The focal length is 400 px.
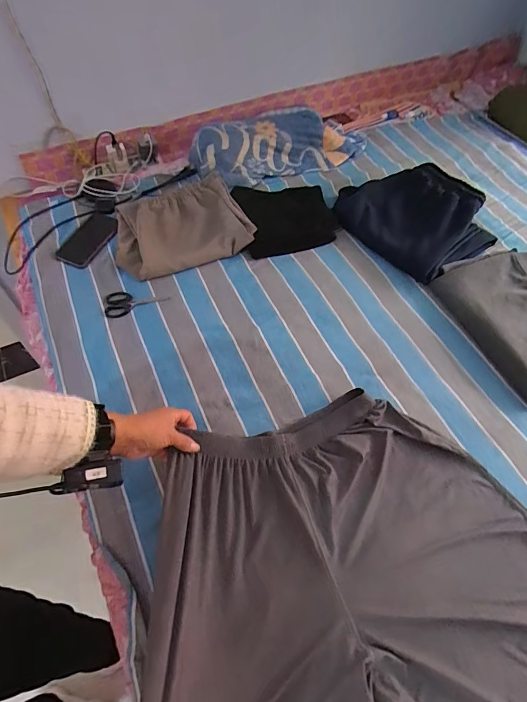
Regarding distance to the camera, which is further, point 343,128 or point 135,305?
point 343,128

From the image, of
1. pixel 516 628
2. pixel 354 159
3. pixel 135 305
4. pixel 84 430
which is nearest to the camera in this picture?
pixel 84 430

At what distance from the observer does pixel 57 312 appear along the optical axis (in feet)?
2.592

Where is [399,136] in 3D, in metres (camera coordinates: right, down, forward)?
(0.403, -0.636, 1.179)

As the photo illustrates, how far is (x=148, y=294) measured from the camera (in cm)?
82.1

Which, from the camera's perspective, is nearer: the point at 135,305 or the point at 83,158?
the point at 135,305

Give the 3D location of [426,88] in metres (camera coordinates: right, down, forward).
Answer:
(0.525, -0.845, 1.283)

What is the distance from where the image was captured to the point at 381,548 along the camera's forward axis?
571 mm

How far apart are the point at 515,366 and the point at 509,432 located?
4.94 inches

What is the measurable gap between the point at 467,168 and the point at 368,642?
3.693 ft

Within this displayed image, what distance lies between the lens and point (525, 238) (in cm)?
95.0

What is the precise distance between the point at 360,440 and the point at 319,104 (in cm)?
106.0

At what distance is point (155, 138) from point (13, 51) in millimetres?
489

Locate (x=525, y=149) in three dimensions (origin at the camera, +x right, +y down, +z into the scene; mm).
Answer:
(760, -585, 1157)

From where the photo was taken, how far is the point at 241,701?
0.490 metres

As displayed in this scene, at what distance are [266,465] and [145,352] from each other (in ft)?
1.065

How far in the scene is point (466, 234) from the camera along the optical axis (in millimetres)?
895

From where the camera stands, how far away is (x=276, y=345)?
0.762 metres

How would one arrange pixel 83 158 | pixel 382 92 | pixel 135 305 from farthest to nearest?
pixel 382 92 > pixel 83 158 > pixel 135 305

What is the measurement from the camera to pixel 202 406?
0.695 metres

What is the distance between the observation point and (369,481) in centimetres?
62.4

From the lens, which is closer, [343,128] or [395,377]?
[395,377]

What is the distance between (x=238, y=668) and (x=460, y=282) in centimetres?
78.0
